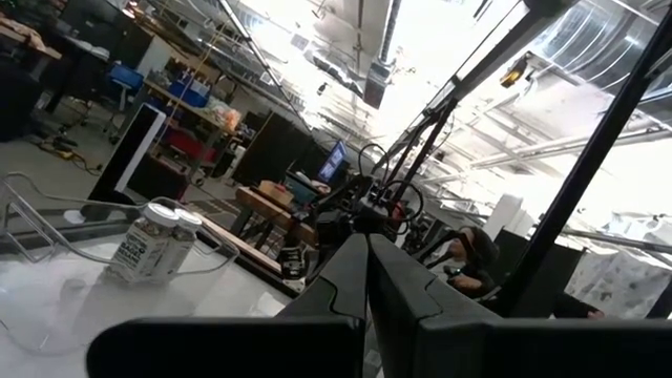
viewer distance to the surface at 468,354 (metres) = 0.04
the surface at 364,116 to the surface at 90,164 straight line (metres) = 3.29
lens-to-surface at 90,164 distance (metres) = 3.39
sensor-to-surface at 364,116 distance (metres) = 4.79
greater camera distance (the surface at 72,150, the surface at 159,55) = surface at 159,55
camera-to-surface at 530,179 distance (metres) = 4.36
